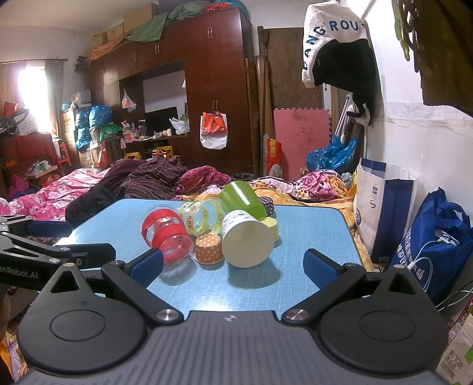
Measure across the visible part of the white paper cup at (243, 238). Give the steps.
Physical size ≈ 6.7 cm
Opposite edges: (222, 238), (274, 240)
Size in the image = √((274 − 222)² + (240 − 238)²) = 52 px
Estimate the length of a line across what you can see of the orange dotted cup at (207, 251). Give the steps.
Physical size ≈ 4.3 cm
Opposite edges: (205, 235), (210, 264)
Size in the image = √((210 − 205)² + (264 − 235)²) = 29 px
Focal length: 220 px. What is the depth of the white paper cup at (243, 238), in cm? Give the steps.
Distance = focal length × physical size / size in the image = 220 × 6.7 / 52 = 28.3 cm
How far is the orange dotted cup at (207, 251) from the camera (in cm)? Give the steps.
Distance = focal length × physical size / size in the image = 220 × 4.3 / 29 = 32.6 cm
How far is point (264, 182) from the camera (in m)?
1.220
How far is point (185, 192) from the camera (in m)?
1.298
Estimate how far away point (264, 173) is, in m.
2.548
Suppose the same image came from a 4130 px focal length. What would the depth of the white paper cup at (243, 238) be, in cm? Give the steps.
Distance = focal length × physical size / size in the image = 4130 × 6.7 / 52 = 532.1 cm
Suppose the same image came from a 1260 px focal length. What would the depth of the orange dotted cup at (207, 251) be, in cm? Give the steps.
Distance = focal length × physical size / size in the image = 1260 × 4.3 / 29 = 186.8 cm
